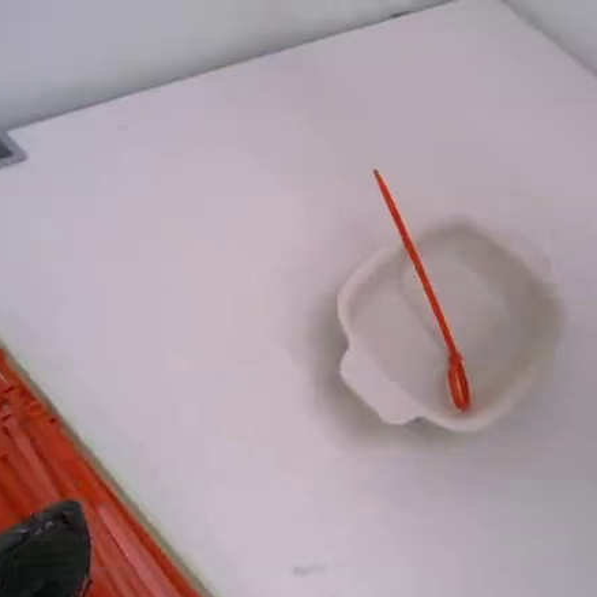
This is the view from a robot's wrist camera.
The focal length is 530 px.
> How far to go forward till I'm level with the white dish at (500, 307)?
About 36 cm
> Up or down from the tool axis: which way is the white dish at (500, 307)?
Down
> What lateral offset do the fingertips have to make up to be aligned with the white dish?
Right: 13 cm
